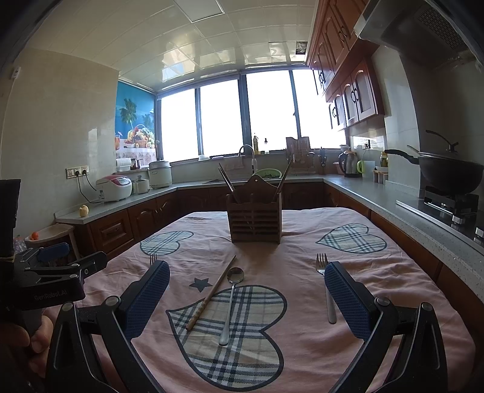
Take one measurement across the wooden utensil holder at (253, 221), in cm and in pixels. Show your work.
Actual size ≈ 14.9 cm
Opposite edges: (228, 218), (281, 218)
Size in the image = 281 − 228 = 53 px
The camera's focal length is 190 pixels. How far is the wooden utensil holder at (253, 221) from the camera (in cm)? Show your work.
Depth = focal length × actual size / size in the image = 190 × 14.9 / 53 = 53.4 cm
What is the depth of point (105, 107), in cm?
131.5
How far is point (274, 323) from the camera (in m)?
0.233
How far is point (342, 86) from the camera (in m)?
1.267
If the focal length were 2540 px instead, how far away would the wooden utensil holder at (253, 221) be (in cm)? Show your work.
Depth = focal length × actual size / size in the image = 2540 × 14.9 / 53 = 714.1 cm
